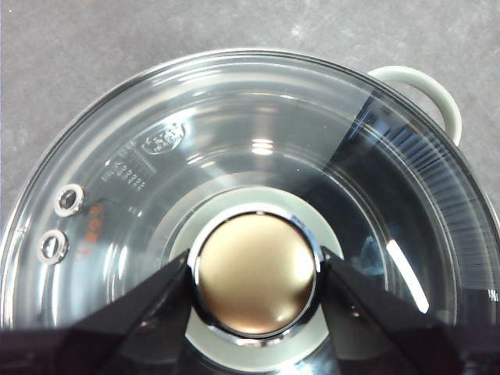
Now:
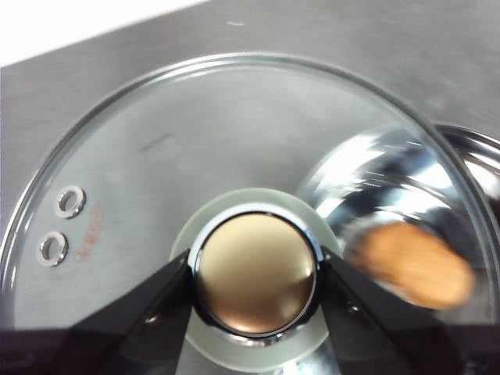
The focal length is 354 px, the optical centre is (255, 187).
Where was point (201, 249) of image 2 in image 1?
moved
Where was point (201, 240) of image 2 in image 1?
moved
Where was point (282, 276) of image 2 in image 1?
moved
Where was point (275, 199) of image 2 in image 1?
moved
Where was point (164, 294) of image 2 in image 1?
on the gripper
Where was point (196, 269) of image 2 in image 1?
moved
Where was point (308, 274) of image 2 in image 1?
moved
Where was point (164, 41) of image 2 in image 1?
out of view
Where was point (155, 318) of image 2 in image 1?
on the gripper
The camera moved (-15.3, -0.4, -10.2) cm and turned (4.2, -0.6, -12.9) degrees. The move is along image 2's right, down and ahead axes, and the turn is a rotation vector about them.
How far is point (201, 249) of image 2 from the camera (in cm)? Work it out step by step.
Same point in image 1: it moved, so can't triangulate
Estimated depth: about 11.4 cm
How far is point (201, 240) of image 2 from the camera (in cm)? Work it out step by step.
Same point in image 1: it moved, so can't triangulate
Estimated depth: about 11.3 cm
